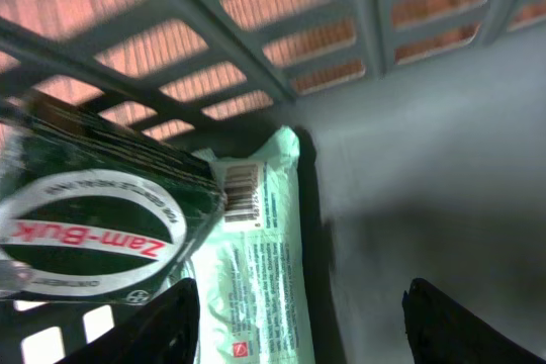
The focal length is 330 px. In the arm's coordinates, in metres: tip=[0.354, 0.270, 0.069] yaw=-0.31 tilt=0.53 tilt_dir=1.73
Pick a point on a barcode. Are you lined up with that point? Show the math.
Barcode: at (241, 181)
Where the gripper would land: (322, 263)
Offset right in the image: about -0.030 m
Offset up in the image: about 0.035 m
Image right, in the arm's axes = (cos(yaw), sin(yaw)) = (cos(-0.31), sin(-0.31)) = (0.952, -0.305)
Image up, in the arm's axes = (-sin(yaw), cos(yaw)) = (0.305, 0.952)
Move = offset right * image right + offset up * image up = -0.030 * (0.952, -0.305) + 0.035 * (0.305, 0.952) = (-0.018, 0.042) m
New position = tip + move = (0.354, 0.270) + (-0.018, 0.042) = (0.336, 0.312) m
Distance to move = sqrt((-0.018)^2 + 0.042^2) = 0.046 m
Lined up (within 0.02 m)? 0.046 >= 0.02, so no
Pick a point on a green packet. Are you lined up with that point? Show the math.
Green packet: at (99, 201)
Where the gripper would land: (322, 263)
Offset right in the image: about -0.055 m
Offset up in the image: about 0.028 m
Image right, in the arm's axes = (cos(yaw), sin(yaw)) = (cos(-0.31), sin(-0.31)) = (0.952, -0.305)
Image up, in the arm's axes = (-sin(yaw), cos(yaw)) = (0.305, 0.952)
Move = offset right * image right + offset up * image up = -0.055 * (0.952, -0.305) + 0.028 * (0.305, 0.952) = (-0.044, 0.043) m
New position = tip + move = (0.354, 0.270) + (-0.044, 0.043) = (0.310, 0.313) m
Distance to move = sqrt((-0.044)^2 + 0.043^2) = 0.062 m
Lined up (within 0.02 m)? 0.062 >= 0.02, so no
